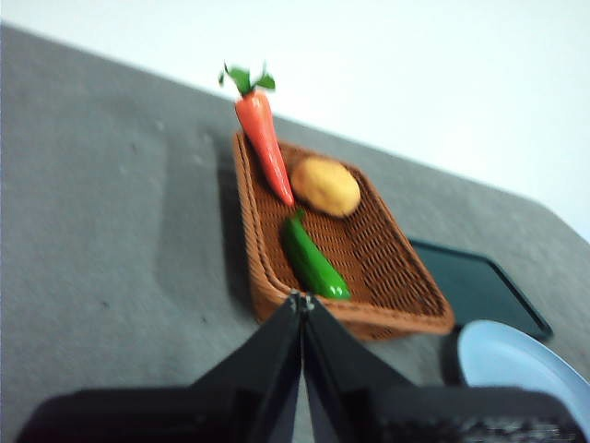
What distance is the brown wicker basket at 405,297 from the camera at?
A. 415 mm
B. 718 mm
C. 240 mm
A. 415 mm
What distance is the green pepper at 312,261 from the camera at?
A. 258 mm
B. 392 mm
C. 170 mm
B. 392 mm
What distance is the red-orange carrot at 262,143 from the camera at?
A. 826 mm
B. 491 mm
B. 491 mm
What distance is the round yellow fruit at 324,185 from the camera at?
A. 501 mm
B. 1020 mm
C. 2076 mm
A. 501 mm
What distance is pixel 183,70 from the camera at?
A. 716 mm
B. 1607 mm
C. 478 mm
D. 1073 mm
A. 716 mm
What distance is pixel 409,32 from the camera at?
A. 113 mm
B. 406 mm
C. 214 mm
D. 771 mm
D. 771 mm
